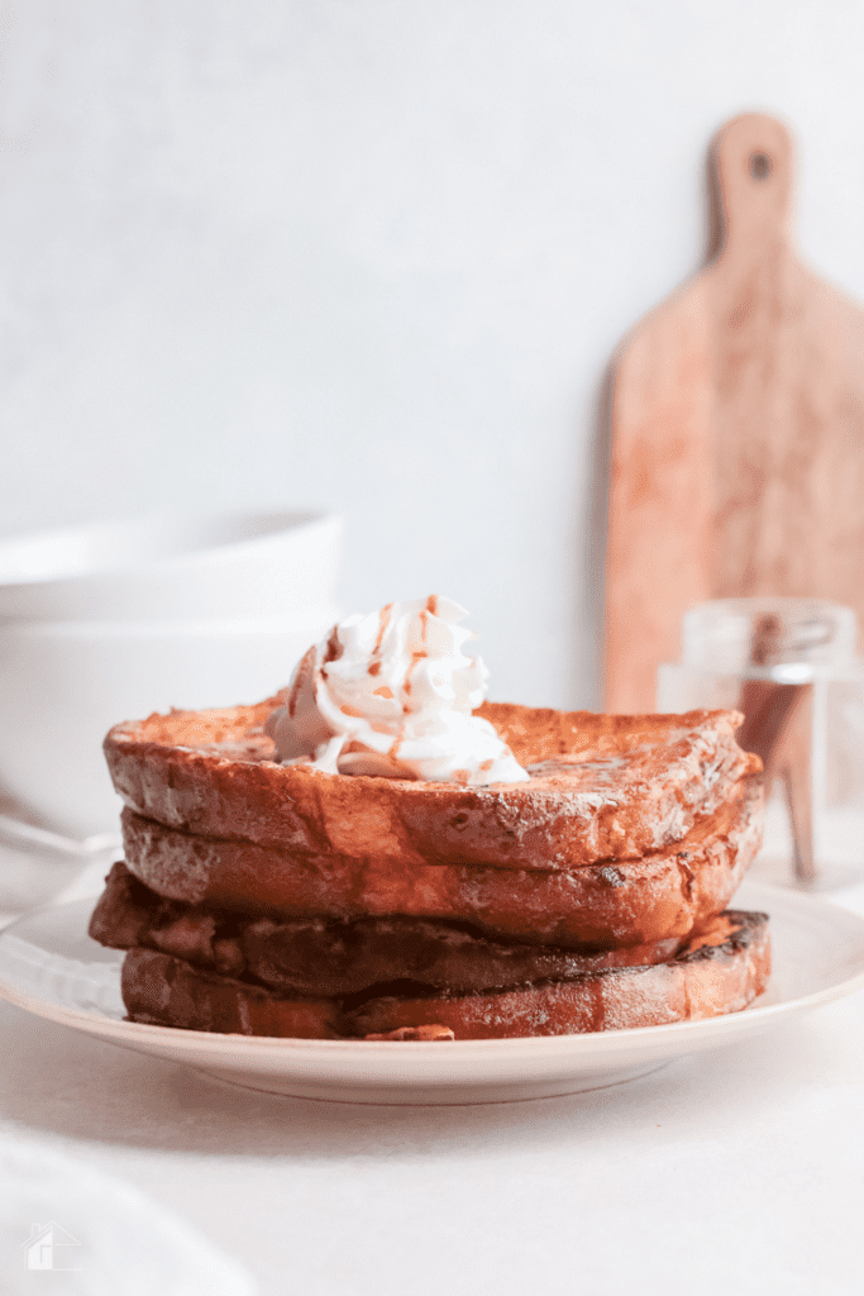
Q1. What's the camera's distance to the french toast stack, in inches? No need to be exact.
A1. Somewhere near 16 in.

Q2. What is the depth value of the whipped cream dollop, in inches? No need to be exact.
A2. 17 in or so.

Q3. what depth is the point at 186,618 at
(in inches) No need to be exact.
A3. Estimated at 23 in.

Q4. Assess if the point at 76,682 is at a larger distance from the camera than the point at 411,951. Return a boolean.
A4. True

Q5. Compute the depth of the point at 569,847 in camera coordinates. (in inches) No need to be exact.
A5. It's about 16 in away.

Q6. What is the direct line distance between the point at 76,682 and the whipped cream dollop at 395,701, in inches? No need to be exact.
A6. Roughly 7 in.

